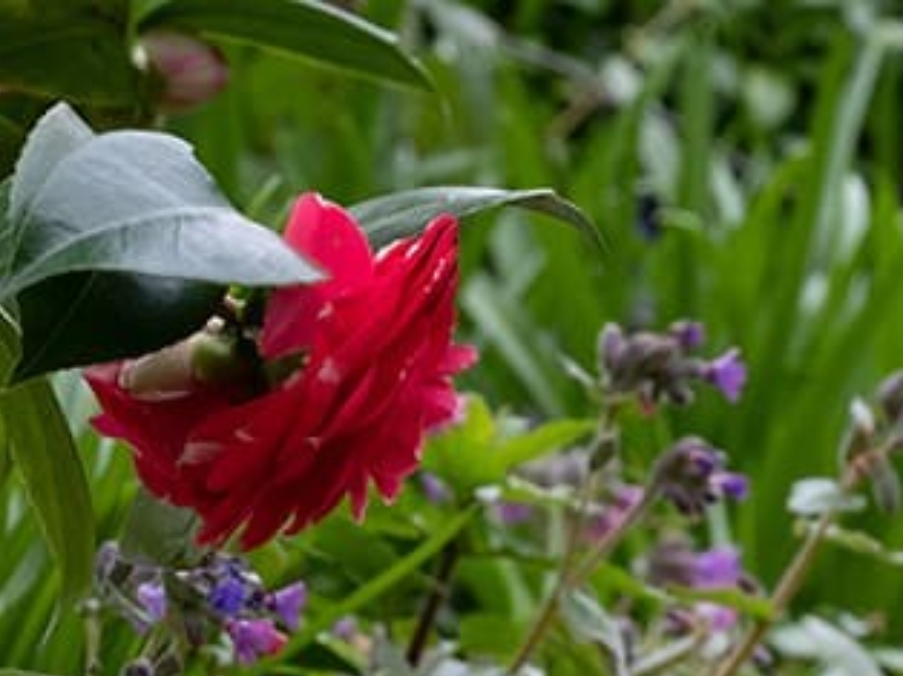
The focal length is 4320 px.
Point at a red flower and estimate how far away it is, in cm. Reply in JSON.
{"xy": [314, 401], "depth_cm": 89.6}
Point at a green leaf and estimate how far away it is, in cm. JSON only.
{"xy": [122, 245], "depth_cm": 82.8}
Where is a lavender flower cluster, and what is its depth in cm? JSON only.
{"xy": [185, 631], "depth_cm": 101.5}
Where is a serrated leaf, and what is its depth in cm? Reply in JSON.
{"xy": [38, 450], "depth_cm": 98.1}
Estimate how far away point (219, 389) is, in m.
0.910
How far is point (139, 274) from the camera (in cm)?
83.2
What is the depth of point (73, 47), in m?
1.015
